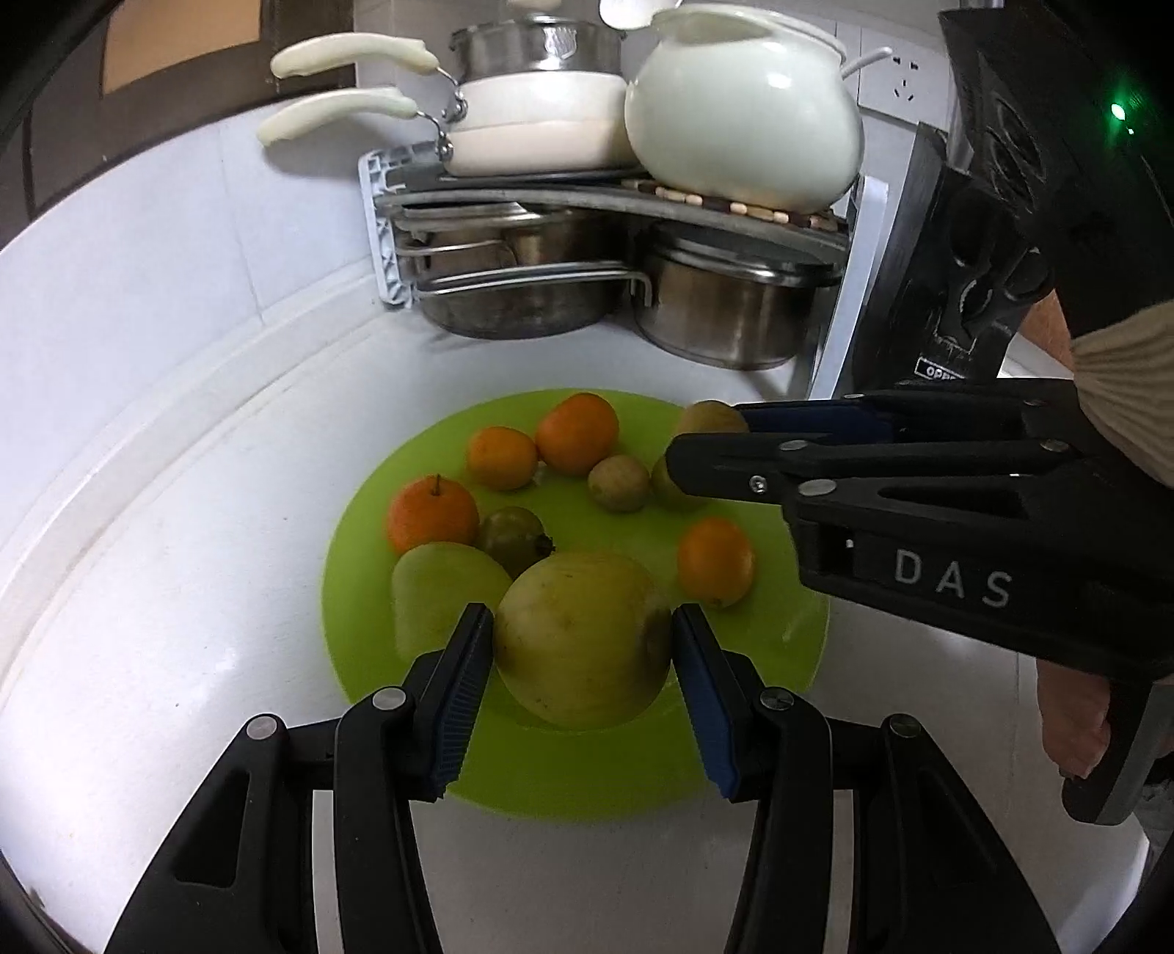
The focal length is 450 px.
Q1. Is the gripper opening of 6cm wide enough to fit around the big yellow fruit at x=580, y=627?
A1. yes

Q2. Given the location of the green plate at x=523, y=766, what camera-frame translation (left/right, up/down, forward/back) would bring the big yellow fruit at x=580, y=627 to it?
A2. 1.9cm to the left / 5.8cm down / 2.9cm forward

